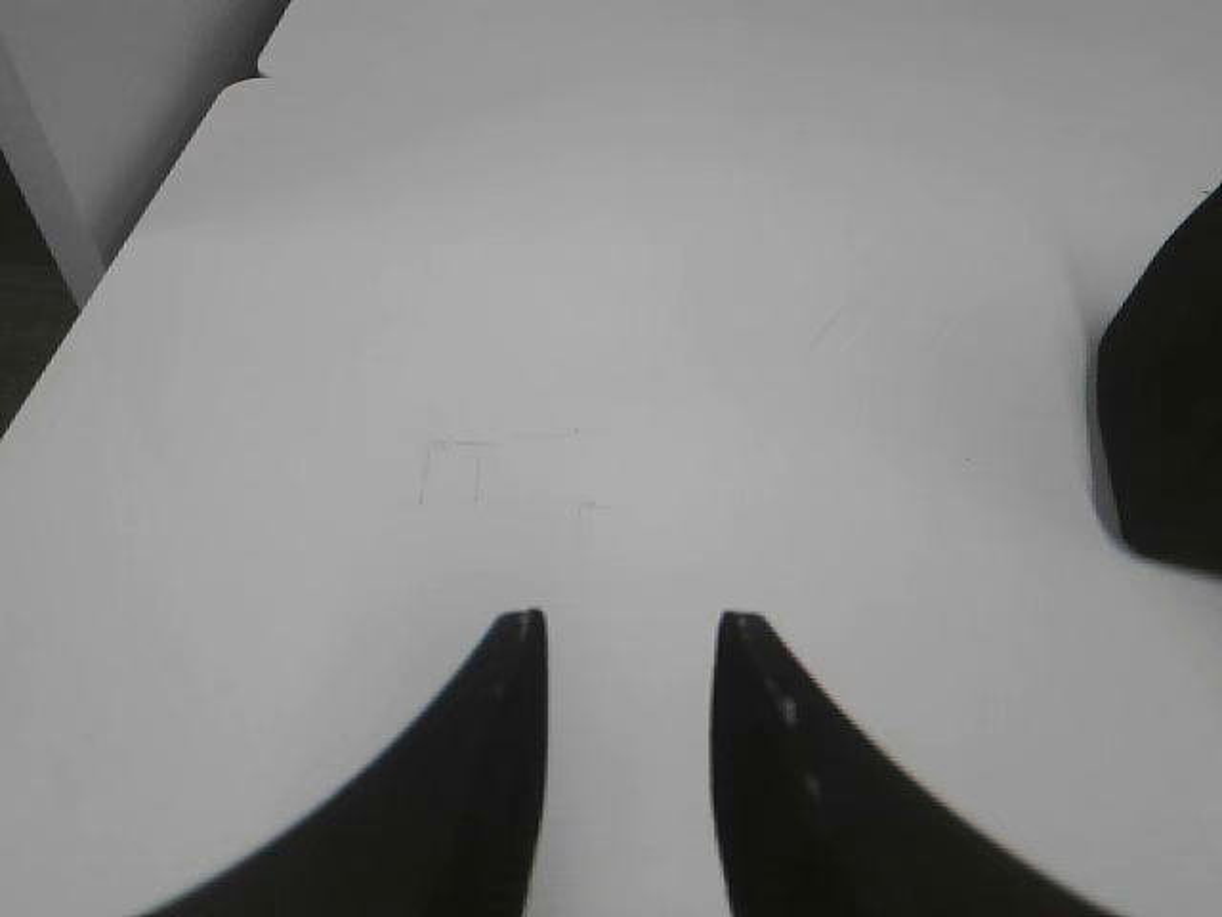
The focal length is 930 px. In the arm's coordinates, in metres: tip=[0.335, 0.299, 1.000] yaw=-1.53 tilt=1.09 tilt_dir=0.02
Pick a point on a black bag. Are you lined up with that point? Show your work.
Black bag: at (1165, 423)
Where the gripper would land if lowered vertically: below the image
Gap right in the image ≈ 0.226 m
Gap up in the image ≈ 0.206 m
Image right, in the arm's axes = (cos(yaw), sin(yaw)) = (cos(-1.53), sin(-1.53)) = (0.041, -0.999)
Image up, in the arm's axes = (-sin(yaw), cos(yaw)) = (0.999, 0.041)
Move = gap right × image right + gap up × image up = 0.226 × (0.041, -0.999) + 0.206 × (0.999, 0.041) = (0.215, -0.217) m
Target = tip + move = (0.335, 0.299) + (0.215, -0.217) = (0.550, 0.082) m
Distance to move = √(0.215² + (-0.217)²) = 0.305 m
Lined up (within 0.02 m)? 0.305 ≥ 0.02, so no
